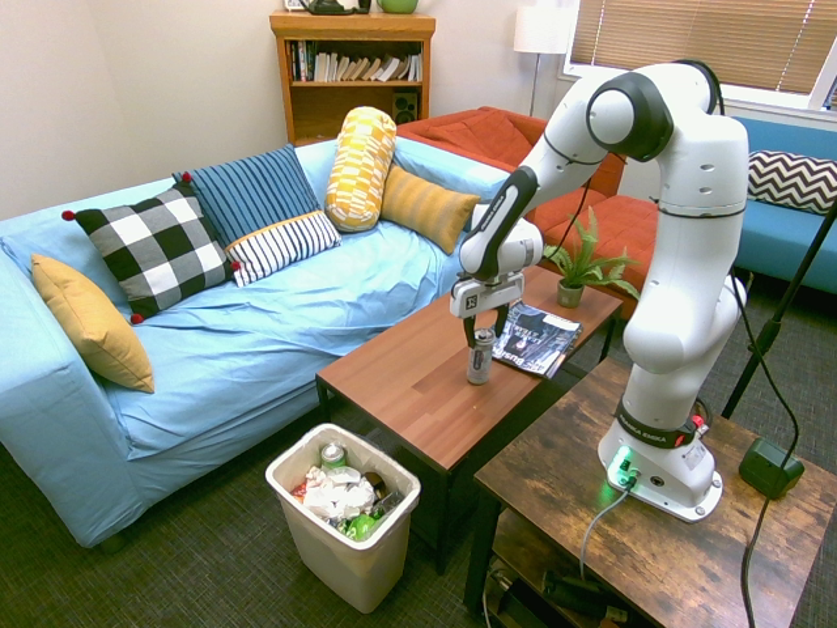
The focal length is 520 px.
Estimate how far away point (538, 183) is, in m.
0.871
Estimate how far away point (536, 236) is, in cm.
103.8
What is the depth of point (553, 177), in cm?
86.1
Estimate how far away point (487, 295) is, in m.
1.181
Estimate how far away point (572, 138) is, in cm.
81.1
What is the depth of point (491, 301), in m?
1.196
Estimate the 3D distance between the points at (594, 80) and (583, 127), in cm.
6.8
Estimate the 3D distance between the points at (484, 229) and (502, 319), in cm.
34.5
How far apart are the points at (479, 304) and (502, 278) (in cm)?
8.0
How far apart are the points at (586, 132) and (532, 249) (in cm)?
28.0
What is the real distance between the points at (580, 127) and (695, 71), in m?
0.163
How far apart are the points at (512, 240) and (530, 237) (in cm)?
4.4
